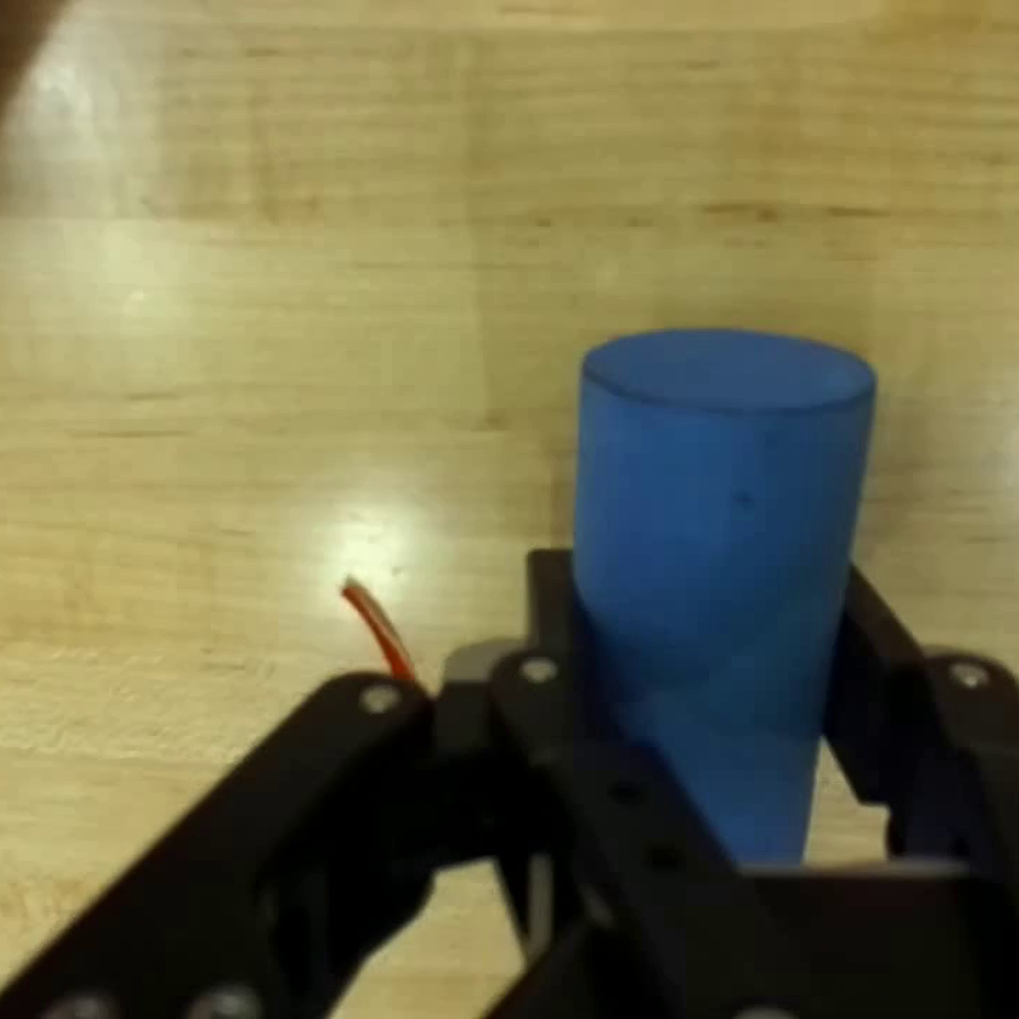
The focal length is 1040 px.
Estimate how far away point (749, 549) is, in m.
0.129
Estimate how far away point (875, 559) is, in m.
0.184
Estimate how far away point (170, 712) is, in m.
0.215
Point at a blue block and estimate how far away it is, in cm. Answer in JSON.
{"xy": [726, 497], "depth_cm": 12.6}
